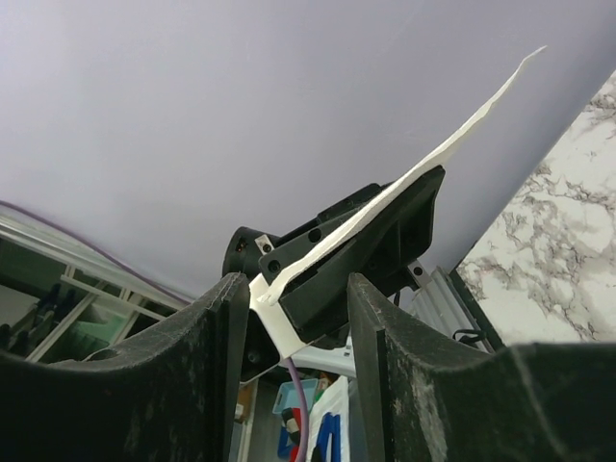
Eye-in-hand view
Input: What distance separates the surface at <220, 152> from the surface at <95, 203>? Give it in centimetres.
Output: 26.4
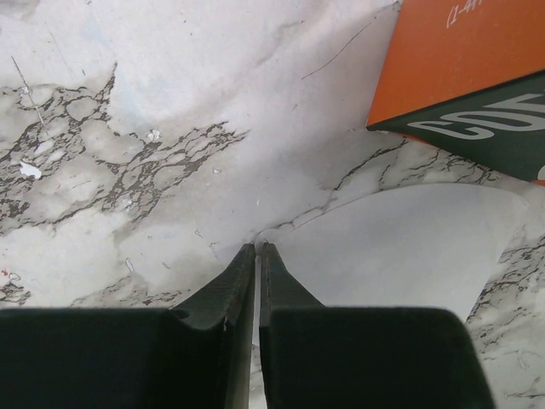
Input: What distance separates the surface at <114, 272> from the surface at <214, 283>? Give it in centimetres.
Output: 7.9
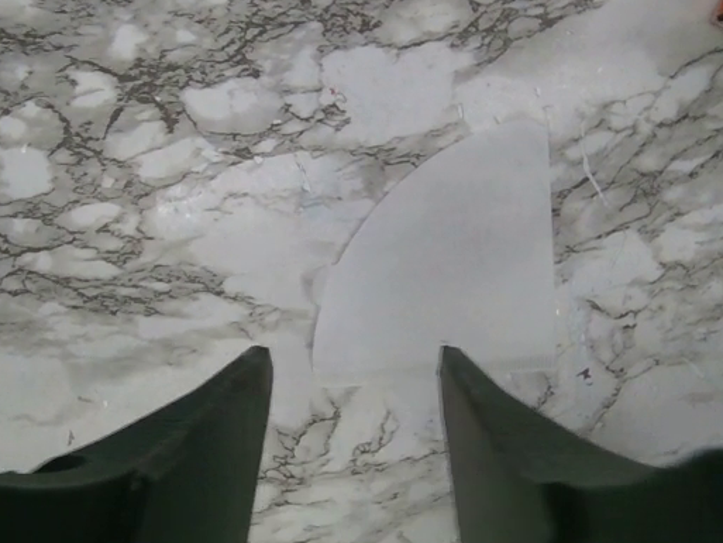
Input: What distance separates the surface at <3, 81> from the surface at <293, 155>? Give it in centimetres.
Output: 12.0
